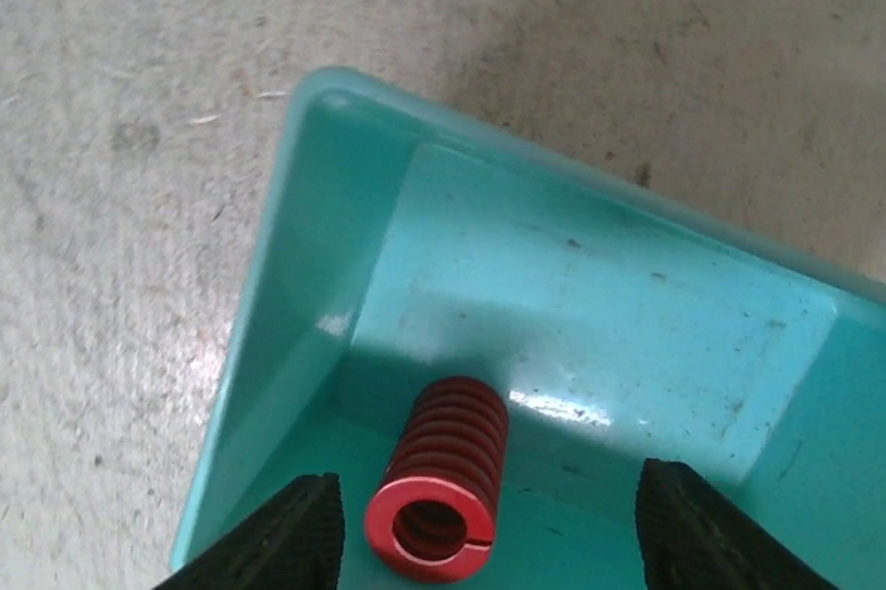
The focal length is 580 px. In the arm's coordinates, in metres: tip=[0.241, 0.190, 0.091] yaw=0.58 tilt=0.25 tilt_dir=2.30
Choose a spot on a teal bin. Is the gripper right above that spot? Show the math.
Teal bin: pixel (434, 248)
Going straight down, the gripper lands at: (492, 351)
Error right in the image ≈ -0.017 m
Error up in the image ≈ 0.031 m
Image right, in the arm's axes = (cos(yaw), sin(yaw)) = (cos(0.58), sin(0.58)) = (0.836, 0.548)
Image up, in the arm's axes = (-sin(yaw), cos(yaw)) = (-0.548, 0.836)
Move = error right * image right + error up * image up = -0.017 * (0.836, 0.548) + 0.031 * (-0.548, 0.836) = (-0.031, 0.017) m
Target = tip + move = (0.241, 0.190) + (-0.031, 0.017) = (0.210, 0.207) m
Distance to move = sqrt((-0.031)^2 + 0.017^2) = 0.035 m
Lined up (within 0.02 m)? 0.035 >= 0.02, so no
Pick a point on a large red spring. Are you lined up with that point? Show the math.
Large red spring: pixel (434, 507)
Going straight down, the gripper lands at: (492, 351)
Error right in the image ≈ -0.013 m
Error up in the image ≈ -0.026 m
Image right, in the arm's axes = (cos(yaw), sin(yaw)) = (cos(0.58), sin(0.58)) = (0.836, 0.548)
Image up, in the arm's axes = (-sin(yaw), cos(yaw)) = (-0.548, 0.836)
Move = error right * image right + error up * image up = -0.013 * (0.836, 0.548) + (-0.026) * (-0.548, 0.836) = (0.003, -0.029) m
Target = tip + move = (0.241, 0.190) + (0.003, -0.029) = (0.244, 0.161) m
Distance to move = sqrt(0.003^2 + (-0.029)^2) = 0.029 m
Lined up (within 0.02 m)? 0.029 >= 0.02, so no
